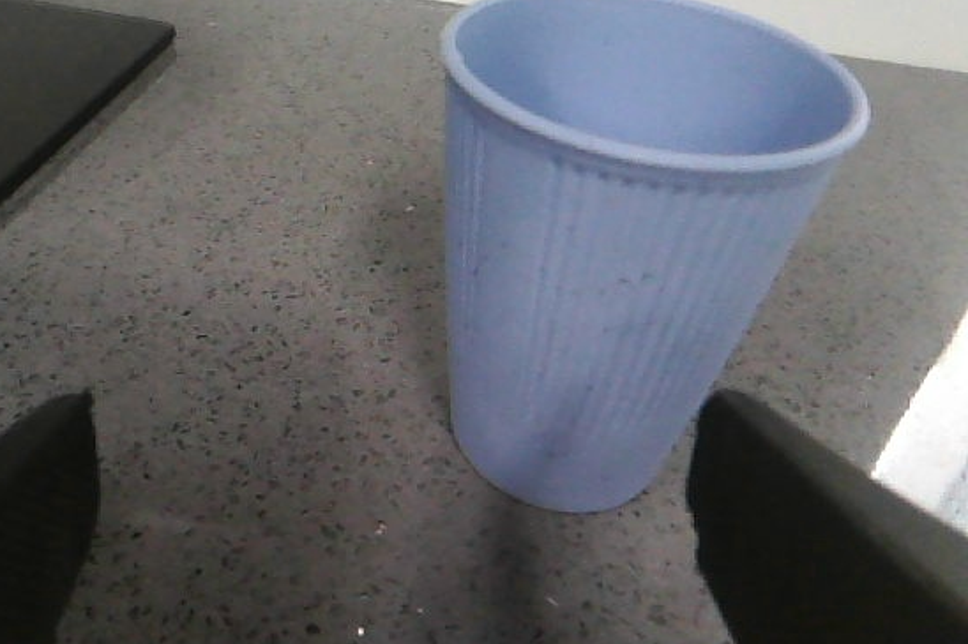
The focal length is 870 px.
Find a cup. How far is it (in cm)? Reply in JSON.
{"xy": [592, 230], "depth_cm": 15.2}
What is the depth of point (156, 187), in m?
0.311
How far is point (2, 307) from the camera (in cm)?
25.3
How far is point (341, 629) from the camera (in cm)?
18.1
